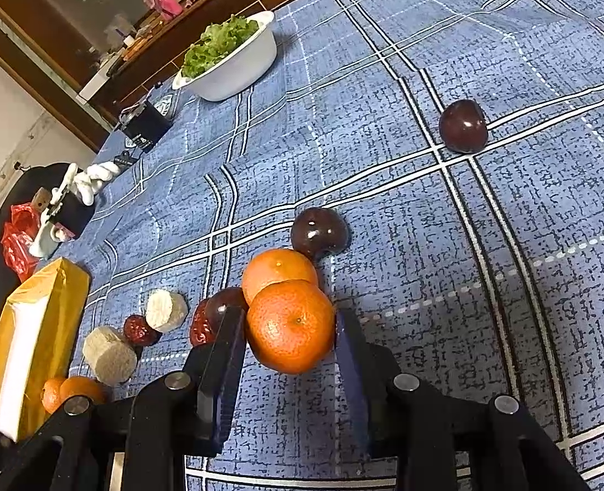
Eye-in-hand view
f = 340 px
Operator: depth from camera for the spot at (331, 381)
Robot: 13.7 cm.
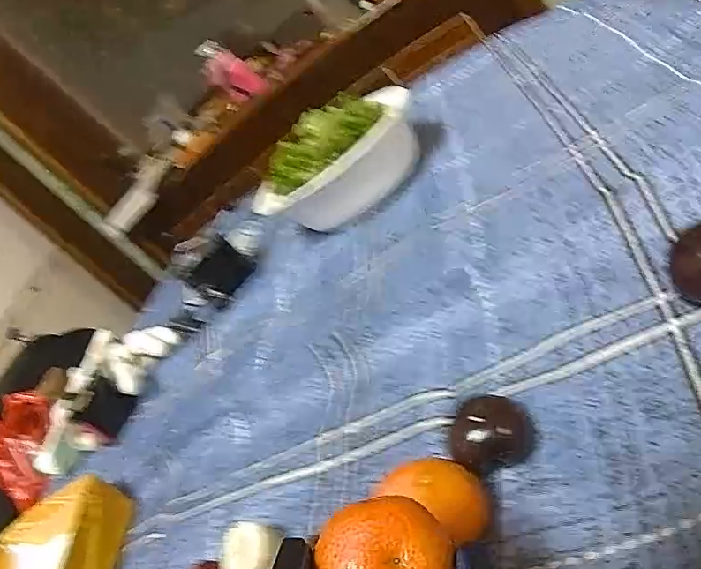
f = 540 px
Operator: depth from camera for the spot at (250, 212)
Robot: 68.9 cm.
